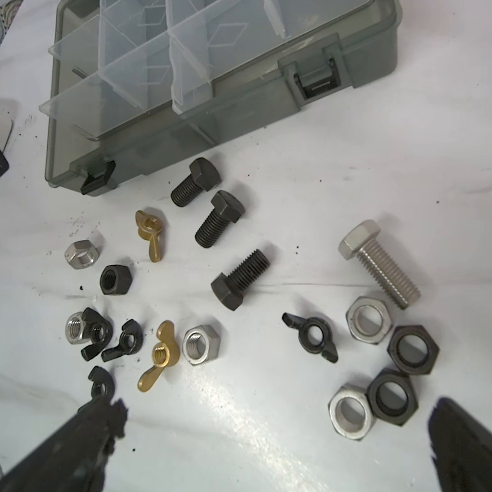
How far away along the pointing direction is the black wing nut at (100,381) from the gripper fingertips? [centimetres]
Still 12.3 centimeters.
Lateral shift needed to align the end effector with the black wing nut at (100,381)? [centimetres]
It comes to 13.3 centimeters left.
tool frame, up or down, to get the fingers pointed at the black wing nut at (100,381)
Move down.
